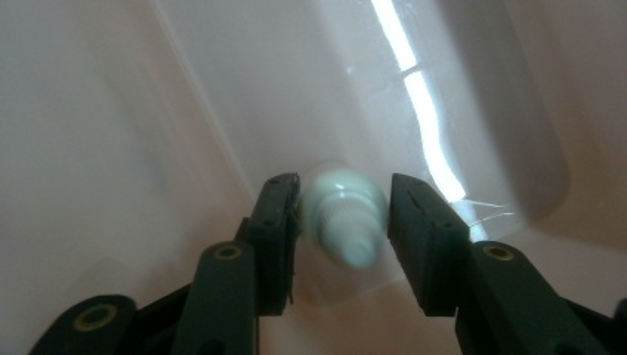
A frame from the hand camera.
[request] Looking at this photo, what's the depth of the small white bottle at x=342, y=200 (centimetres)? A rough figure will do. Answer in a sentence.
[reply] From where the picture was taken, the small white bottle at x=342, y=200 is about 8cm away.
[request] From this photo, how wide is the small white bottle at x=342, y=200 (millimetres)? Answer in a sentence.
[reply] The real-world width of the small white bottle at x=342, y=200 is close to 25mm.
